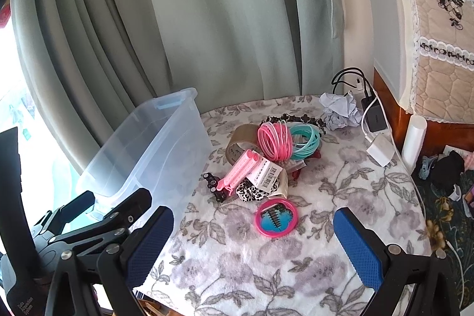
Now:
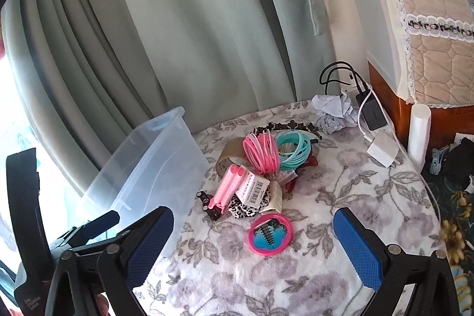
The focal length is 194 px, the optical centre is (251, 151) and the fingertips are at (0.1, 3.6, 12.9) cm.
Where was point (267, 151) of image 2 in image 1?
[283, 140]
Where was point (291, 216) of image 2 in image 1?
[296, 202]
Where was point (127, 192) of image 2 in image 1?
[141, 171]
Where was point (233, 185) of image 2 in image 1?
[246, 169]
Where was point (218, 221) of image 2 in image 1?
[224, 203]
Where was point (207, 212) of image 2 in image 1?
[214, 193]
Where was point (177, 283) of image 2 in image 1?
[181, 264]
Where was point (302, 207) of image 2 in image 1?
[306, 194]
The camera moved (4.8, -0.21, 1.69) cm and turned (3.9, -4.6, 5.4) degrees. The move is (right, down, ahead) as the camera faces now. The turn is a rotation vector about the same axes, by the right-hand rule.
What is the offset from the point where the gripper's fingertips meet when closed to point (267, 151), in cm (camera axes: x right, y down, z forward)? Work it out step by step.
Same point in image 1: (283, 140)
Lens distortion: small
Corrected for the turn = (283, 140) rotated by (-3.9, 4.6, -5.4) degrees = (299, 149)
Disparity in x = 299 - 267 = 32 px
Pixels from centre = 299 - 251 = 48 px
Depth = (focal length * move right - pixels from centre * move ahead) / disparity = (194 * 4.8 - 48 * 1.69) / 32 = (931.2 - 81.12) / 32 = 850.08 / 32 = 26.6 cm
Right of the camera = (x - centre x) * depth / focal length = (267 - 251) * 26.6 / 194 = 2.2 cm
Down from the camera = (y - centre y) * depth / focal length = (151 - 151) * 26.6 / 194 = 0.0 cm
Offset = (right, down, depth) - fingertips = (2.2, 0.0, 26.6) - (0.1, 3.6, 12.9) = (2.1, -3.6, 13.7) cm
Between the fingers? no
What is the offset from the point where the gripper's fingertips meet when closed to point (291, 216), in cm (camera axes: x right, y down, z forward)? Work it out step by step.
Same point in image 1: (296, 202)
Lens distortion: small
Corrected for the turn = (296, 202) rotated by (-3.9, 4.6, -5.4) degrees = (319, 212)
Disparity in x = 319 - 291 = 28 px
Pixels from centre = 319 - 251 = 68 px
Depth = (focal length * move right - pixels from centre * move ahead) / disparity = (194 * 4.8 - 68 * 1.69) / 28 = (931.2 - 114.92) / 28 = 816.28 / 28 = 29.2 cm
Right of the camera ≈ 6.4 cm
Down from the camera ≈ 10.4 cm
Offset = (right, down, depth) - fingertips = (6.4, 10.4, 29.2) - (0.1, 3.6, 12.9) = (6.3, 6.8, 16.3) cm
Between the fingers? no
